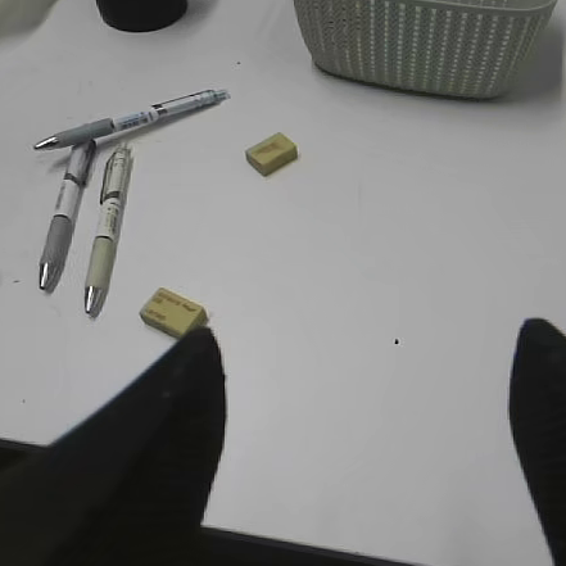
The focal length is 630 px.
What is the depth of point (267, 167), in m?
0.45
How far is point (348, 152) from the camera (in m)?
0.47
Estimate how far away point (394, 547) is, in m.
0.31
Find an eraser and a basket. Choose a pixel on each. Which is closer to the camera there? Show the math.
Eraser: at (171, 313), depth ≈ 36.8 cm
Basket: at (449, 27), depth ≈ 45.1 cm
Depths: 36.8 < 45.1
Closer: eraser
